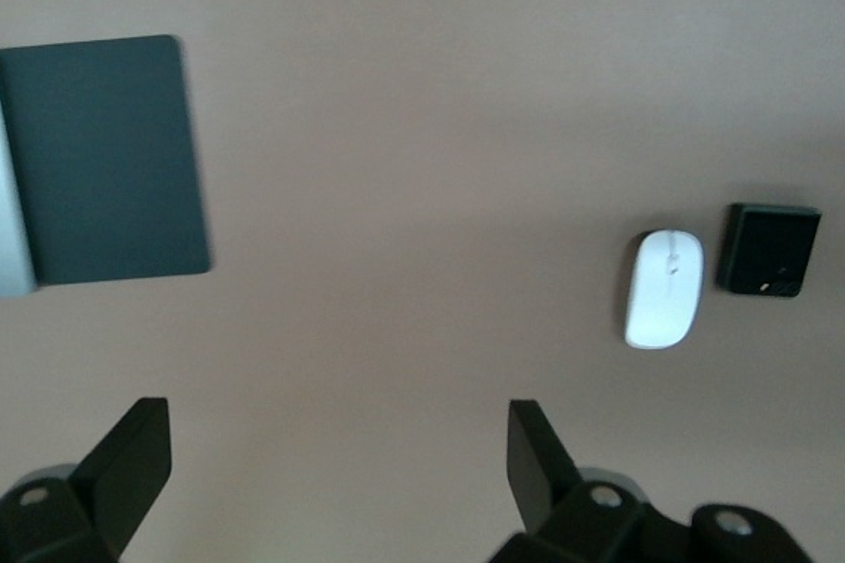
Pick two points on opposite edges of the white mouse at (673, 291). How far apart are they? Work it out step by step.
Actual span ≈ 6.1 cm
Edges: (632, 285), (698, 295)
Span in the image = √((698 - 632)² + (295 - 285)²) = 67 px
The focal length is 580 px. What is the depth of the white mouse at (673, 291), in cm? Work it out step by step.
Distance from the camera = focal length · actual span / span in the image = 580 · 6.1 / 67 = 52.8 cm
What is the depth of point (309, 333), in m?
0.535
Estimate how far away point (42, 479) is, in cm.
10.9
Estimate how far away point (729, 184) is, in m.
0.513
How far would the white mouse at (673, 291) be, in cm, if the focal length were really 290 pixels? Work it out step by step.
Distance from the camera = focal length · actual span / span in the image = 290 · 6.1 / 67 = 26.4 cm
